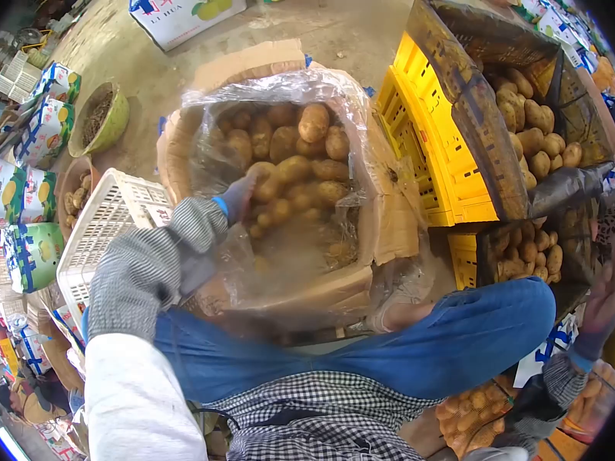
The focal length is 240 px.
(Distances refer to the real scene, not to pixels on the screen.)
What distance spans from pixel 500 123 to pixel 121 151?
4.157ft

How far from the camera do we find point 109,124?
2.061ft

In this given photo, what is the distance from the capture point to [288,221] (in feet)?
1.960

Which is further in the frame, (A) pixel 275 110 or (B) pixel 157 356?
(A) pixel 275 110

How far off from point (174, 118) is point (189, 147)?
0.082m

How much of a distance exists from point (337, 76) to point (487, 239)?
1.562 ft

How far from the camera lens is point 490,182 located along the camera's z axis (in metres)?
0.270

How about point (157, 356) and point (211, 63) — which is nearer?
point (157, 356)

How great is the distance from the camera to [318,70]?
1.285 ft

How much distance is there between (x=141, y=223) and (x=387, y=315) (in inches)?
23.90

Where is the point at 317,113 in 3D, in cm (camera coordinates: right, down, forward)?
(2.4, -26.6, 49.2)

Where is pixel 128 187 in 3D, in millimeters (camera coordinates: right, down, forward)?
(-430, -104, 443)

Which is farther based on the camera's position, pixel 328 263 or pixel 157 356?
pixel 328 263

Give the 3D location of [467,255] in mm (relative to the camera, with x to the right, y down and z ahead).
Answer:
(460, 70, 562)

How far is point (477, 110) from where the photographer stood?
0.250 metres

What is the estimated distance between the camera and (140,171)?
756 millimetres

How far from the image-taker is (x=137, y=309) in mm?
193

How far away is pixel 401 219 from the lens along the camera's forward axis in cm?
43.4

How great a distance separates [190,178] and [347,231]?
0.393 meters

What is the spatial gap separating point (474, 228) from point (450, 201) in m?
0.145

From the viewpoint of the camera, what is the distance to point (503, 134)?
0.704 ft
